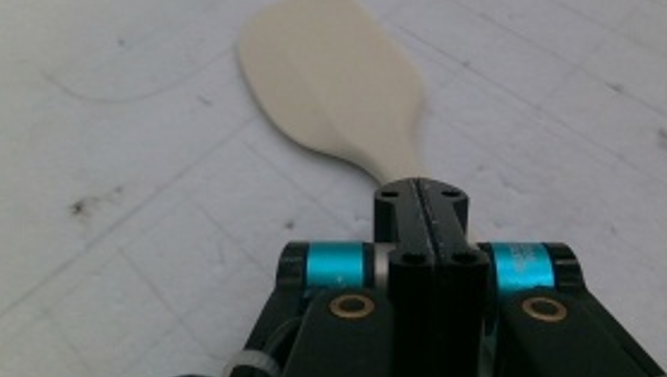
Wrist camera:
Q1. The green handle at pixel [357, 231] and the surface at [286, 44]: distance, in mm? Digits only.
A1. not in view

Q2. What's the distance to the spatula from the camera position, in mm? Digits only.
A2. 148

